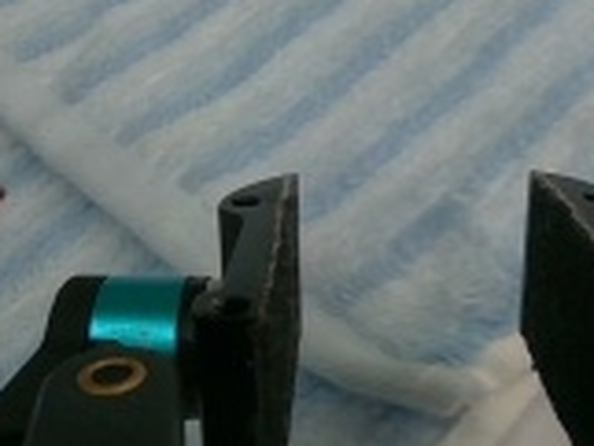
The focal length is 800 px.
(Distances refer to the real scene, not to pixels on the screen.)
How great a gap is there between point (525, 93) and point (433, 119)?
2.1 centimetres

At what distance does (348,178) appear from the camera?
15.8 cm

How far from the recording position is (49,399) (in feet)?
0.22

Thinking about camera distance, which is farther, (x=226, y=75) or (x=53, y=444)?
(x=226, y=75)

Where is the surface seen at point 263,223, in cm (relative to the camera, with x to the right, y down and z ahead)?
(-0.4, 0.0, 9.1)

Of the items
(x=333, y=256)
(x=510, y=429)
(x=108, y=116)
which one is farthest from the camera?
(x=108, y=116)

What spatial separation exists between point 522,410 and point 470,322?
17 mm

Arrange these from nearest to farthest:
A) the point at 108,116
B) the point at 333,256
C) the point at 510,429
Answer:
1. the point at 510,429
2. the point at 333,256
3. the point at 108,116

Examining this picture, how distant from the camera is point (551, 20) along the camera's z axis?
0.18 m

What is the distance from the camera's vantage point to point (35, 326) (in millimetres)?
143

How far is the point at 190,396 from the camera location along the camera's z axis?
76mm

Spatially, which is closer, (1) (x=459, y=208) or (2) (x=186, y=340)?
(2) (x=186, y=340)

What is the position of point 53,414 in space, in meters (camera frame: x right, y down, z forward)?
(-0.019, 0.015, 0.063)

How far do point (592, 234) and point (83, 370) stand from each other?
5.3 centimetres

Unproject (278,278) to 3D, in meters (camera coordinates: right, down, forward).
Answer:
(-0.002, 0.006, 0.084)

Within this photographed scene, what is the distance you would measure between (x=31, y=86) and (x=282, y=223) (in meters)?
0.10

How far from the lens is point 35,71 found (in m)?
0.18

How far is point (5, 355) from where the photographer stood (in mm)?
139

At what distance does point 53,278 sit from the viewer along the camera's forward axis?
14.8 cm

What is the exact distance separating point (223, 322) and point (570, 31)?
138 mm

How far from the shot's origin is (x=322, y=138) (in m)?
0.16

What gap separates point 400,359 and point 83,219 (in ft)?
0.22

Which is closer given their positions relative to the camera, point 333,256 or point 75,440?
point 75,440
